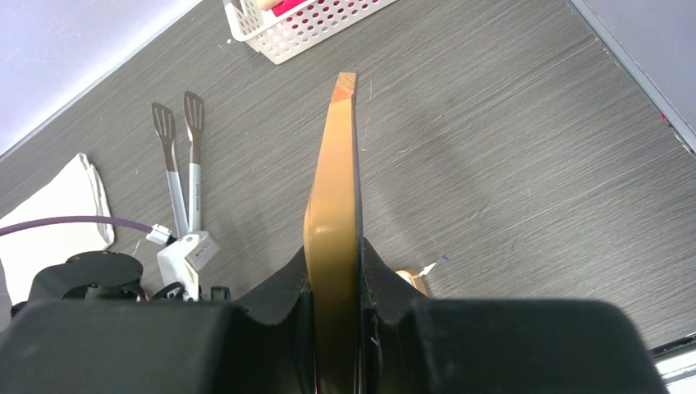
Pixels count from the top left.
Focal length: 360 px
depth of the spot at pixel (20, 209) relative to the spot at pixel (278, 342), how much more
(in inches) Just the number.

22.9

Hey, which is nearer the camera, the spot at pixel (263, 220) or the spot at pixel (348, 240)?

spot at pixel (348, 240)

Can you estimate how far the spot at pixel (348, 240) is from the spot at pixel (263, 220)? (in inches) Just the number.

16.4

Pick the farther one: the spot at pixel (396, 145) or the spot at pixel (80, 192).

spot at pixel (80, 192)

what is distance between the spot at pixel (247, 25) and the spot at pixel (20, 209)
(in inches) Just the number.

21.7

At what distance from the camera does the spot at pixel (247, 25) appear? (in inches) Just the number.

18.5

